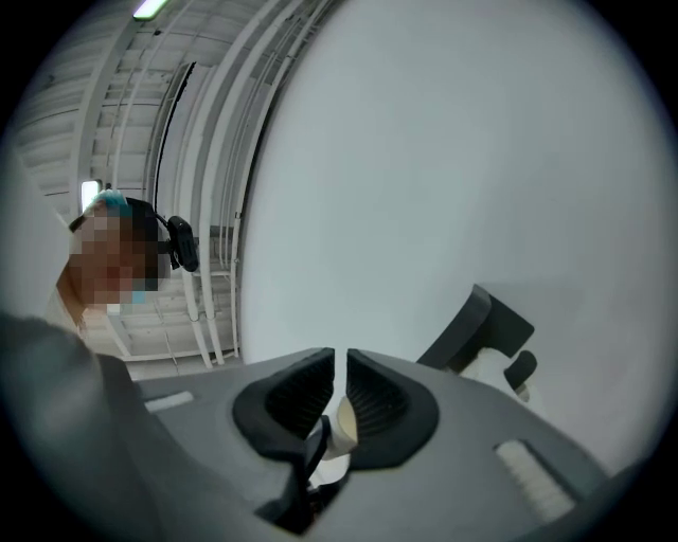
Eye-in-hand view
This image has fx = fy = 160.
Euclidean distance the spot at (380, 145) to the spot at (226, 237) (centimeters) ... 151.9
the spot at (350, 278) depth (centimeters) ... 34.6
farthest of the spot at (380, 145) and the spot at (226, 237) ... spot at (226, 237)
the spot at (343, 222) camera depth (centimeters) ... 36.1
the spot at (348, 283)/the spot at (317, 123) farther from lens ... spot at (317, 123)
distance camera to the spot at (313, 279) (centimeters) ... 45.7
